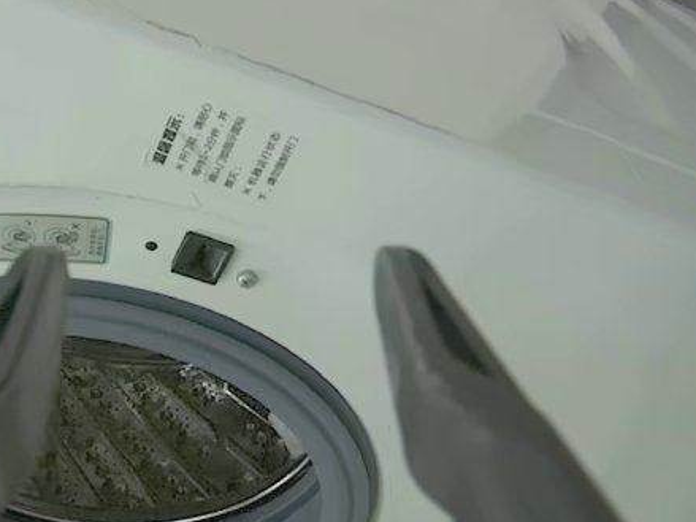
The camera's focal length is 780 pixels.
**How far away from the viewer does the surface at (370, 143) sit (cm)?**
Roughly 28.0 cm.

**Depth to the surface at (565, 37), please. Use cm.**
Roughly 48.6 cm.

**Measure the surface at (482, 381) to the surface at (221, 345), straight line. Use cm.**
Roughly 28.4 cm.

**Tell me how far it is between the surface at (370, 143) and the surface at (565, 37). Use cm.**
Roughly 25.5 cm.

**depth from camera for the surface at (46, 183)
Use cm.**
Roughly 27.3 cm.

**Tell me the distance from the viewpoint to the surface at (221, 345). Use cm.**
Roughly 36.2 cm.

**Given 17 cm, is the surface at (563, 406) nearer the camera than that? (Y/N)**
N.

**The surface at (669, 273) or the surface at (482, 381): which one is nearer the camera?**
The surface at (482, 381).

